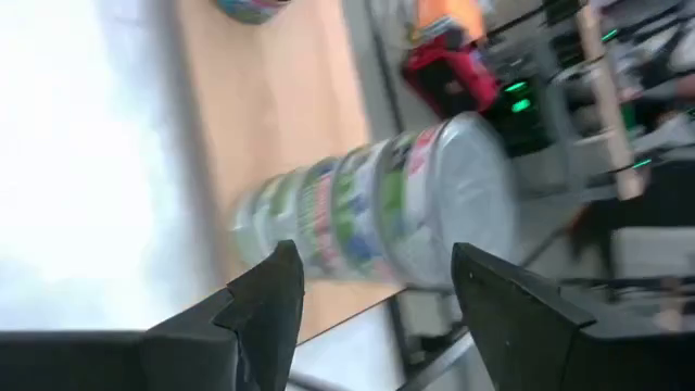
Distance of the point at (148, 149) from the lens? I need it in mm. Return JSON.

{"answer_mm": 291}

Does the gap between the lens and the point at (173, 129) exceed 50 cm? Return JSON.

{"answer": false}

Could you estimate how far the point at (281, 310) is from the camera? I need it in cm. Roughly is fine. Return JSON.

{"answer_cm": 8}

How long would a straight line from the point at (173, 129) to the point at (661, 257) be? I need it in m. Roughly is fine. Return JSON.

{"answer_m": 4.09}

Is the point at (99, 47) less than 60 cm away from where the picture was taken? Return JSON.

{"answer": true}

